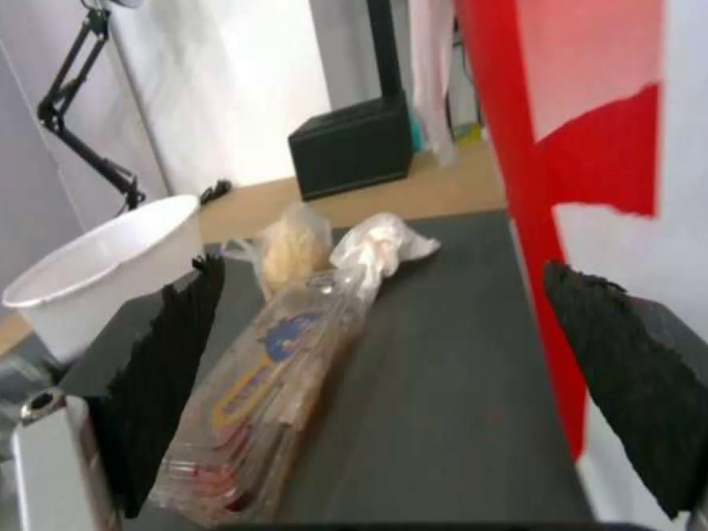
<question>So how far is the spot at pixel (477, 215) from the black box near (350, 153)? Give it in centimeters.</question>
<answer>26.8</answer>
<question>distance from camera to the spot at pixel (199, 455)? Give it in centimeters.</question>
<answer>24.5</answer>
<question>am i right that the black box near (350, 153) is further from camera than the spot at pixel (94, 489)
Return a boolean.</question>
<answer>True</answer>
<question>Compute the norm of the vector from the spot at pixel (307, 393) to the spot at pixel (94, 489). Give it in centimeters.</question>
<answer>21.6</answer>
<question>how far the spot at pixel (501, 455) from the spot at pixel (199, 455)
Give it in centimeters.</question>
<answer>19.1</answer>
<question>What's the depth of the spot at pixel (12, 17) in this frame? Give it in centimeters.</question>
<answer>103.3</answer>
<question>Length of the straight line joining the spot at pixel (91, 238) and the spot at pixel (12, 17)? Give it in centimeters.</question>
<answer>84.5</answer>
